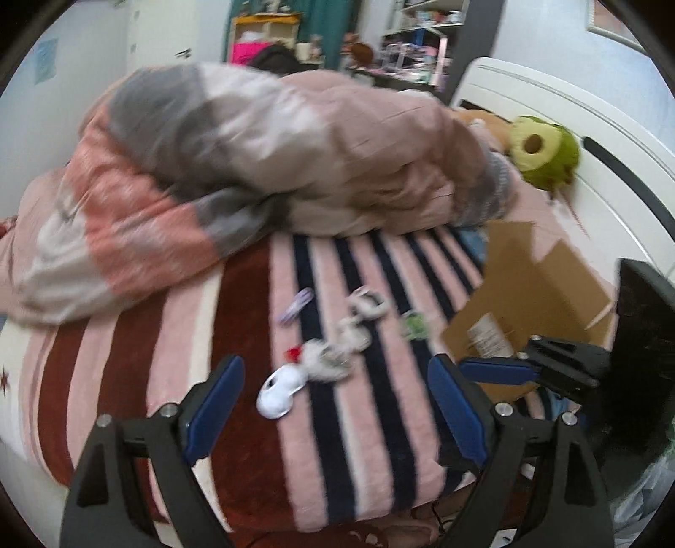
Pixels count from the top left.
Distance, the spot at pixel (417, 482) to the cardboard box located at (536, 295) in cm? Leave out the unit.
22.7
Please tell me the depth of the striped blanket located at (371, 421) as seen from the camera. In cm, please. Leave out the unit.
24.7
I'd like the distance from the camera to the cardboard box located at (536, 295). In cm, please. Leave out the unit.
19.4
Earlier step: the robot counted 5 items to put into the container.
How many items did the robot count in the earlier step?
5 items
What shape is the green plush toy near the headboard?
It is shaped like an avocado half.
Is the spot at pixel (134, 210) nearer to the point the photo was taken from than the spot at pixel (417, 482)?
no
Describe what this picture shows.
Robot grippers with blue pads reach toward a bed where several small items and an open container lie on striped bedding, with a bunched-up comforter behind them.
